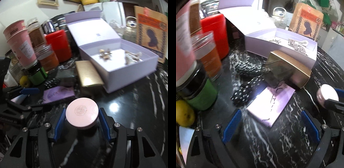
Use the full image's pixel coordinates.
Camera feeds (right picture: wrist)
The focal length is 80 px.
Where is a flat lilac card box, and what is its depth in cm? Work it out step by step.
Location: (271, 103)
Opposite edges: (260, 93), (283, 109)
Span in the image = √((283 - 260)² + (109 - 93)²) = 28 px
Physical span ≈ 4.9 cm
Distance = focal length × physical span / span in the image = 80 × 4.9 / 28 = 14.0 cm
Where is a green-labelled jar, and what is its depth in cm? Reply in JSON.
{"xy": [202, 95], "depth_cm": 9.7}
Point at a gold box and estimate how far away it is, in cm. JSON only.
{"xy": [291, 67], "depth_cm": 15.7}
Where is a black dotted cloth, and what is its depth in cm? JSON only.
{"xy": [243, 93], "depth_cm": 13.5}
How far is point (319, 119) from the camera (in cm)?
13.8
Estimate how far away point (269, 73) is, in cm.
14.0
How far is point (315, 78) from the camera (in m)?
0.211
